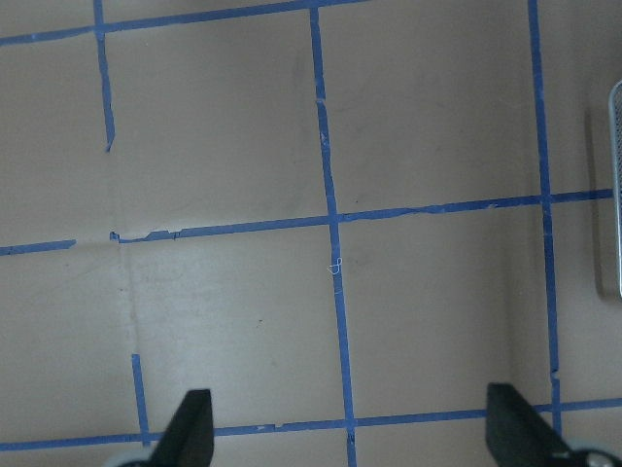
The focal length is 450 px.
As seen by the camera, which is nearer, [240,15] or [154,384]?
[240,15]

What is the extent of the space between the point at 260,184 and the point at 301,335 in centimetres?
18.1

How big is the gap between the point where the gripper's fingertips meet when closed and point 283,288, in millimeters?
365

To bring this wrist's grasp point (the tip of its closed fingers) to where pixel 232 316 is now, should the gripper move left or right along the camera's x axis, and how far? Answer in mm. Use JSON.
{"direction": "left", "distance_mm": 109}

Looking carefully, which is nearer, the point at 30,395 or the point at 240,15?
the point at 240,15

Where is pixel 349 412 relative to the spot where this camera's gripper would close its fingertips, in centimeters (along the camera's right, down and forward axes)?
(2.8, 15.3, 36.9)

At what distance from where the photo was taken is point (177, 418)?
0.124 metres

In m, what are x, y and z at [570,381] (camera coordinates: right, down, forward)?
(0.292, 0.174, 0.516)

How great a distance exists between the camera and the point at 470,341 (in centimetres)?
51.8

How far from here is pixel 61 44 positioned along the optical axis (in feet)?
1.678

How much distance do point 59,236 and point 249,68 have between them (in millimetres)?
296

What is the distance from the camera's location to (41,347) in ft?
1.761

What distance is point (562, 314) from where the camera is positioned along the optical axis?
51.2 centimetres

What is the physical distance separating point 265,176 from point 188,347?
0.222m

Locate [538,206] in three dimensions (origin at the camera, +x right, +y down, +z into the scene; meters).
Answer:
(0.250, -0.027, 0.504)

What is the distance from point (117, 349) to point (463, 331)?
16.02 inches

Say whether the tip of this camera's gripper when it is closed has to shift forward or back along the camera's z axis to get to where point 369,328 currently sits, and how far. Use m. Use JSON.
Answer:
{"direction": "forward", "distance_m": 0.361}

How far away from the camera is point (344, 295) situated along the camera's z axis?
51.9 centimetres

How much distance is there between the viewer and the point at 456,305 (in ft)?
1.692

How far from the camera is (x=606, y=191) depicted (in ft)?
1.641

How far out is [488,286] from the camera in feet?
1.682

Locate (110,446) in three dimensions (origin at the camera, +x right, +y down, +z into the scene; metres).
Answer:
(-0.250, 0.261, 0.542)

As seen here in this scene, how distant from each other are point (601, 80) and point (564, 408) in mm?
373

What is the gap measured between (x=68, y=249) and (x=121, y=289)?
7.8 centimetres
